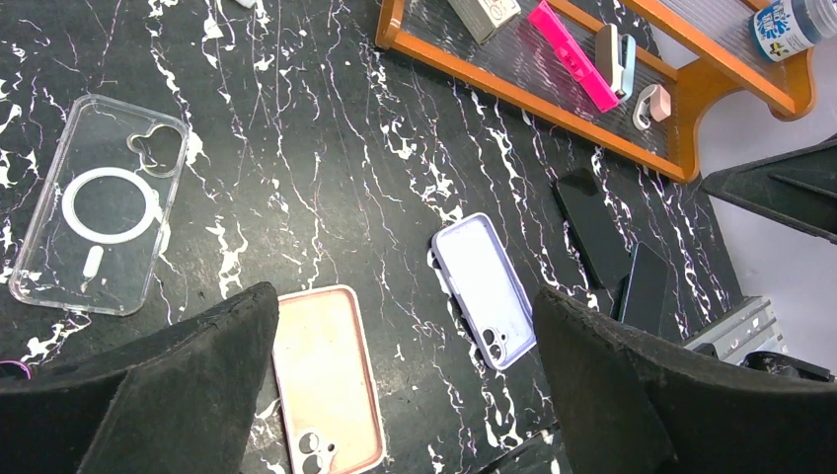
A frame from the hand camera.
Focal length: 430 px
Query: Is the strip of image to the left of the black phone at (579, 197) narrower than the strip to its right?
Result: no
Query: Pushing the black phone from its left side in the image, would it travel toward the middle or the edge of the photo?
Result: the edge
